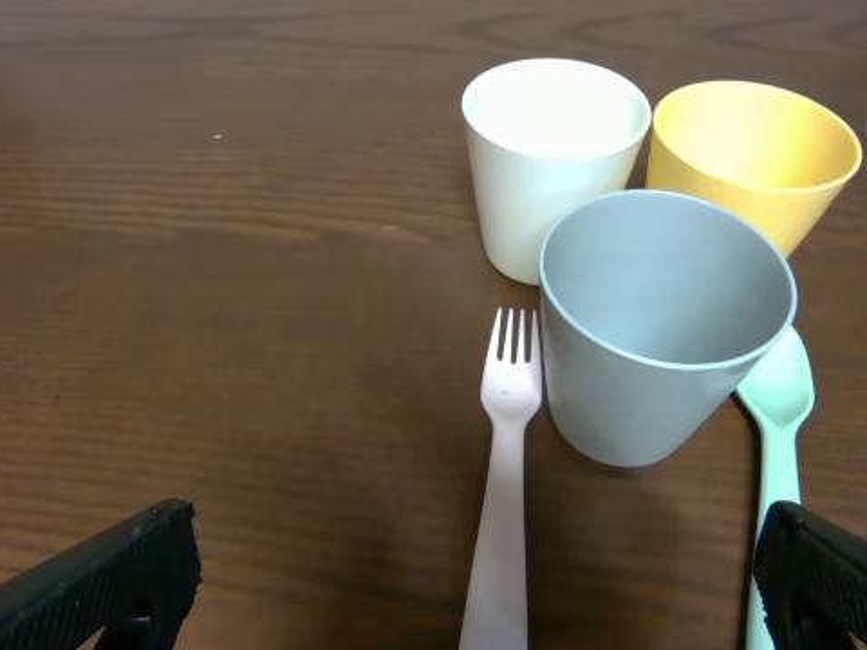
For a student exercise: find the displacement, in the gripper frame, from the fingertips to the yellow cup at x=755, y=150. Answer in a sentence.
My fingers reach the yellow cup at x=755, y=150 once I move 12.7 centimetres right, 2.8 centimetres up and 19.5 centimetres forward.
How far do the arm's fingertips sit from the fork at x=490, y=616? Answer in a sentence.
The separation between the fingertips and the fork at x=490, y=616 measures 11.4 centimetres.
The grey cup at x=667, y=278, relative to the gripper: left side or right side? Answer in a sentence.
Relative to my fingers, the grey cup at x=667, y=278 is on my right.
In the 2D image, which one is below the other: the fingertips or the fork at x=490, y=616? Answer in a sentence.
The fork at x=490, y=616 appears below the fingertips in the 2D image.
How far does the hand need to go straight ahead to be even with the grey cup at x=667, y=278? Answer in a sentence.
Counting only the direction the gripper points, the grey cup at x=667, y=278 is ahead of the jaw tips by 13.4 centimetres.
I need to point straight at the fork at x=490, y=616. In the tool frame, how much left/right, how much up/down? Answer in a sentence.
The alignment correction needed for the fork at x=490, y=616 in the gripper's own frame is 0.8 centimetres right and 9.8 centimetres down.
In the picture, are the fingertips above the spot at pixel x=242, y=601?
Yes.
